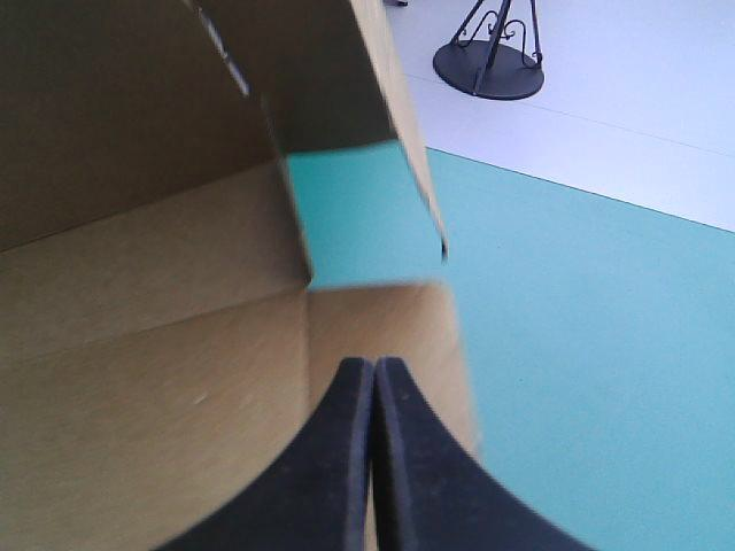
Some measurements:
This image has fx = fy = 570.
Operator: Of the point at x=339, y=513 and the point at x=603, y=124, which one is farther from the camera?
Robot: The point at x=603, y=124
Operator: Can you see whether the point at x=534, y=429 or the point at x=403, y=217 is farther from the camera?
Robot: The point at x=403, y=217
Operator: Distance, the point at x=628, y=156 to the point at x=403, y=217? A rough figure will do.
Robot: 61 inches
